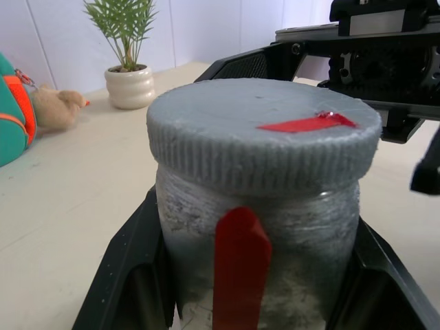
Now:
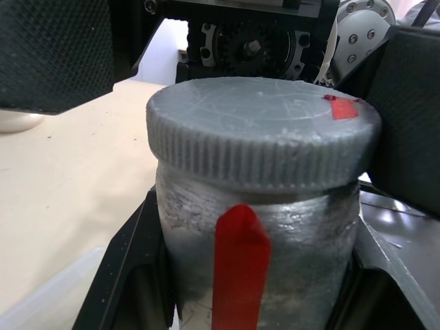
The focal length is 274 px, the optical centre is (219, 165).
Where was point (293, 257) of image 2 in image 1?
moved
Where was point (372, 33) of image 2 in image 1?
out of view
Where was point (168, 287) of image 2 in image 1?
on the gripper
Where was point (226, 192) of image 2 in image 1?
moved
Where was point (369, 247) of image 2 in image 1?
on the gripper
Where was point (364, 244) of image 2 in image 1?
on the gripper
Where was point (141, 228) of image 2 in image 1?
on the gripper
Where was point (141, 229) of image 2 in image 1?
on the gripper
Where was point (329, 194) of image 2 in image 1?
on the gripper
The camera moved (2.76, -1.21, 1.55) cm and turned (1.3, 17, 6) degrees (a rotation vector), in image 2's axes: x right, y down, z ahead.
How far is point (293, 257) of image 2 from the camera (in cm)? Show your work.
In image 1: it moved, so can't triangulate
Depth: about 5.6 cm
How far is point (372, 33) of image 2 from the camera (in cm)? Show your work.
In image 1: out of view, so can't triangulate
Depth: about 18.4 cm
